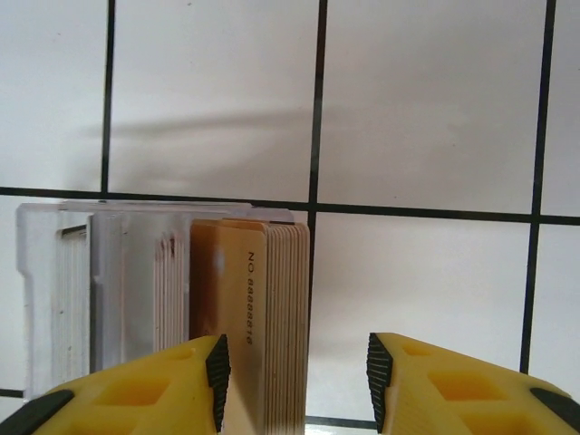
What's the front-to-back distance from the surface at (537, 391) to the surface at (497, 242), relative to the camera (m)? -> The range offset of the surface at (497, 242) beyond the surface at (537, 391) is 0.098 meters.
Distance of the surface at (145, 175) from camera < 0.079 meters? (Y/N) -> N
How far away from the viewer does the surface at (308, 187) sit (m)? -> From the viewpoint of this photo, the surface at (308, 187) is 0.164 meters away.
